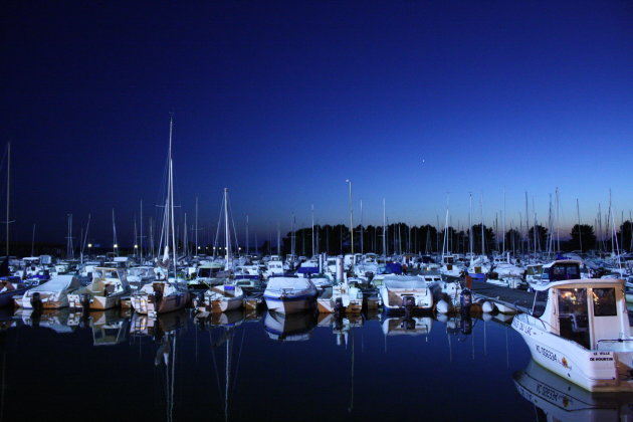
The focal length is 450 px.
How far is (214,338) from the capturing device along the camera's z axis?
2069cm

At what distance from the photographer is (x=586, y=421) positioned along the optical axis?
10.9 meters

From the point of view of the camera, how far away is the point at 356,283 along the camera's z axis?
108 feet

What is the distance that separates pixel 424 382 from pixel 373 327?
9.11 metres

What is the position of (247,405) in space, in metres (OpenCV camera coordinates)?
(-1.84, 5.20, 12.06)

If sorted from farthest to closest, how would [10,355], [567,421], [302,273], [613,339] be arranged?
[302,273] → [10,355] → [613,339] → [567,421]

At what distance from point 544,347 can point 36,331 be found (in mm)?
22584

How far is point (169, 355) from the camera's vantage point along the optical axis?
1753 cm

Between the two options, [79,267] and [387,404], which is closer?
[387,404]

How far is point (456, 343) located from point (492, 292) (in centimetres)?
1487

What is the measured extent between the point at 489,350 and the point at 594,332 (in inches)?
205

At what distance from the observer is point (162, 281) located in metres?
29.3

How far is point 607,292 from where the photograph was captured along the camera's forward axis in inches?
549

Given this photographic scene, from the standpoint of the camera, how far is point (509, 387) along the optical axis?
13758mm

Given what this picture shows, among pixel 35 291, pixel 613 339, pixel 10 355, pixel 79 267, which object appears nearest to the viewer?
pixel 613 339

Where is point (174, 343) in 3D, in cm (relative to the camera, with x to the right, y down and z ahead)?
(-618, 575, 1962)

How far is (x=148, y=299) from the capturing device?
1040 inches

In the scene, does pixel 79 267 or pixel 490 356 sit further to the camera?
pixel 79 267

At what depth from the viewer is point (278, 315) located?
26625 millimetres

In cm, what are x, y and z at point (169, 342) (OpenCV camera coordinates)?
(-646, 576, 1981)

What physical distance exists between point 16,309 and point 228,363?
66.7ft

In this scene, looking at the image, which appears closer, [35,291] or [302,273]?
[35,291]

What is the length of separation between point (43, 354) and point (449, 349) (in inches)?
637
